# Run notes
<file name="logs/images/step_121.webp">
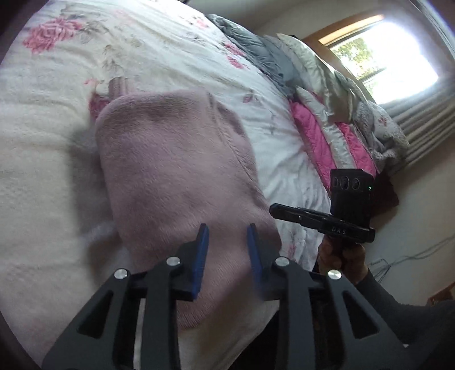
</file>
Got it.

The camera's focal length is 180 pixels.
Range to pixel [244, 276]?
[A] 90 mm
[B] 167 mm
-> [B] 167 mm
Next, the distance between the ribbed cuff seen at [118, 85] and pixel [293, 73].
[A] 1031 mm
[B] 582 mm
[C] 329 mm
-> [A] 1031 mm
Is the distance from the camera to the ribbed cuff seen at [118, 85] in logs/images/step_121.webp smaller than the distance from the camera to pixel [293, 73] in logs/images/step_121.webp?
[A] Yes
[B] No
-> [A] Yes
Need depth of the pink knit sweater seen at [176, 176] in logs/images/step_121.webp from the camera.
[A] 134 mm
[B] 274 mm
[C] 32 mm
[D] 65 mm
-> [A] 134 mm
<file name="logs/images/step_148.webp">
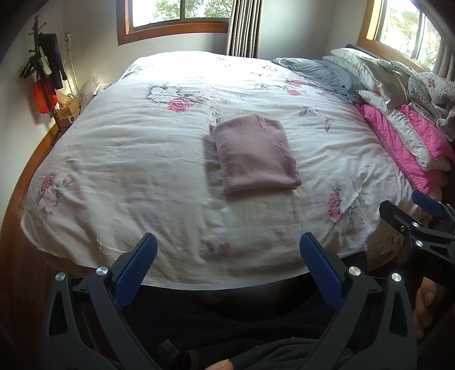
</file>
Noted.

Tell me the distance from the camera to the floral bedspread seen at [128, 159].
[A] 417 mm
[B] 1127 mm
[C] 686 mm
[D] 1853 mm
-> [A] 417 mm
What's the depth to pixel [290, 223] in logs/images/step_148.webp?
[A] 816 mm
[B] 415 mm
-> [B] 415 mm
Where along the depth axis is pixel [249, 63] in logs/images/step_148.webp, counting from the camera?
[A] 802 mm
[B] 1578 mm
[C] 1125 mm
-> [C] 1125 mm
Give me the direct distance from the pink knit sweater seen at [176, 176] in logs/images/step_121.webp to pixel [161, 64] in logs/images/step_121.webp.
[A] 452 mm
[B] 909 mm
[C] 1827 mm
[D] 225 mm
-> [D] 225 mm
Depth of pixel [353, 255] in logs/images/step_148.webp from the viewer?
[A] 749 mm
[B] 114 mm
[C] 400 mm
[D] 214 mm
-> [C] 400 mm
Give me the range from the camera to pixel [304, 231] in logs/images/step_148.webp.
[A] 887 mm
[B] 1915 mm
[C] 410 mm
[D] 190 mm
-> [C] 410 mm
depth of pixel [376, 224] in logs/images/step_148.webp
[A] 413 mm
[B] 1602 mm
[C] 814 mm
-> [A] 413 mm
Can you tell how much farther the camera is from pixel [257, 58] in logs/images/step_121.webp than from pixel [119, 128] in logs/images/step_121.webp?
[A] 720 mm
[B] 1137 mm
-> [A] 720 mm
